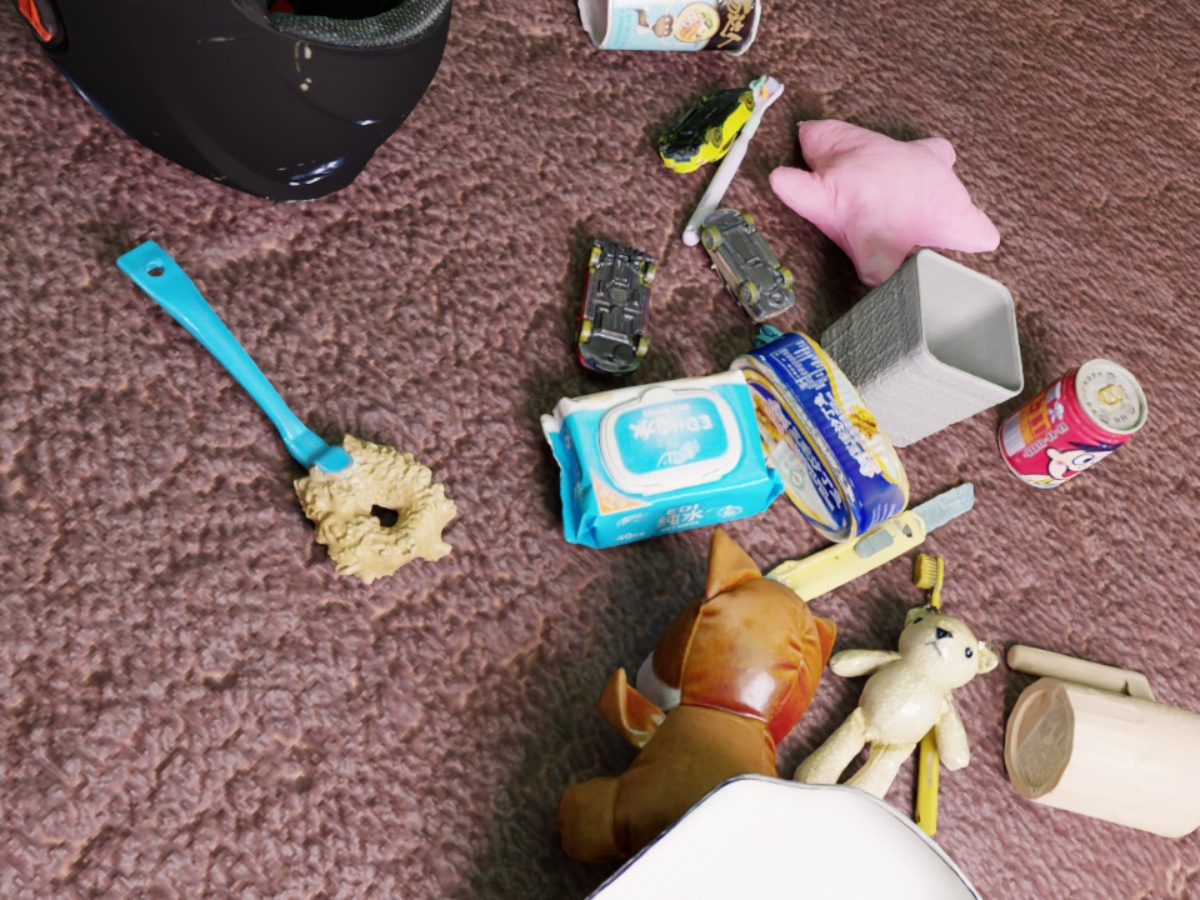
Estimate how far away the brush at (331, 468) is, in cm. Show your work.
Opposite edges: (152, 241), (392, 574)
Actual size across the view ≈ 23.8 cm
Size in pixels = √((392 - 152)² + (574 - 241)²) = 410 px
Focal length ≈ 1150 px
Distance = focal length · actual size / size in pixels = 1150 · 23.8 / 410 = 66.8 cm
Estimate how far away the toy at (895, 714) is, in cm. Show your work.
Opposite edges: (928, 606), (873, 795)
Actual size across the view ≈ 12.2 cm
Size in pixels = √((928 - 873)² + (795 - 606)²) = 197 px
Distance = focal length · actual size / size in pixels = 1150 · 12.2 / 197 = 71.2 cm
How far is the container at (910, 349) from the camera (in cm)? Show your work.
Opposite edges: (862, 400), (1010, 292)
Actual size across the view ≈ 12.7 cm
Size in pixels = √((1010 - 862)² + (400 - 292)²) = 183 px
Distance = focal length · actual size / size in pixels = 1150 · 12.7 / 183 = 79.8 cm
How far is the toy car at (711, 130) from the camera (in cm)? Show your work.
Opposite edges: (667, 167), (751, 89)
Actual size across the view ≈ 8.9 cm
Size in pixels = √((751 - 667)² + (167 - 89)²) = 115 px
Distance = focal length · actual size / size in pixels = 1150 · 8.9 / 115 = 89.0 cm
